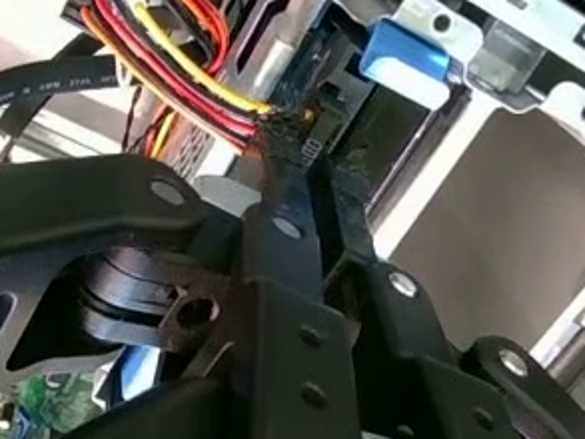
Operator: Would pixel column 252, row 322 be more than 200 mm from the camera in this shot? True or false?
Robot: false
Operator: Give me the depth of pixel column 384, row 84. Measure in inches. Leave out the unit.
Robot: 6.1
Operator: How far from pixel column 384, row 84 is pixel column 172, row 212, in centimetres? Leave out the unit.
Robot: 6.2
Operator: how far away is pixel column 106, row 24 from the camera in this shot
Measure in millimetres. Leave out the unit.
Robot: 154
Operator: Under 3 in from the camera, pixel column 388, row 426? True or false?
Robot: false
